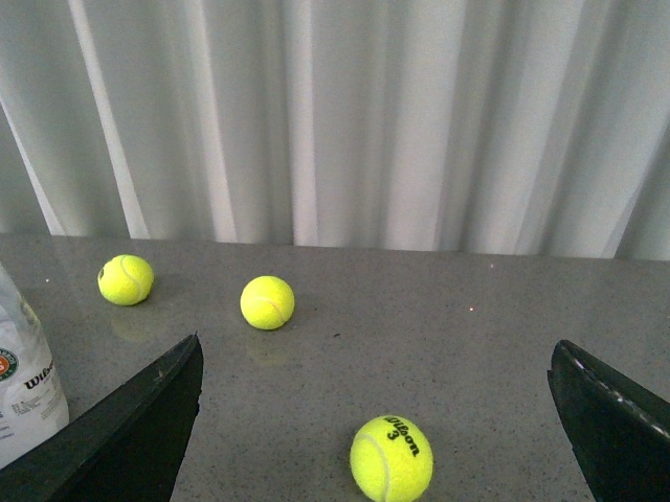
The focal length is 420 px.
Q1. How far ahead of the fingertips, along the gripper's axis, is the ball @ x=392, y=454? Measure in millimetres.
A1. Around 124 millimetres to go.

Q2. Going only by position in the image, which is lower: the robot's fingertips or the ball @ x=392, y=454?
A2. The ball @ x=392, y=454 is lower in the image.

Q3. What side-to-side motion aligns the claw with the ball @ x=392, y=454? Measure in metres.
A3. Close to 0.035 metres to the right.

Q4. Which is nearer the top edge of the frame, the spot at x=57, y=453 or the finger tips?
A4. The finger tips are closer to the top edge than the spot at x=57, y=453.

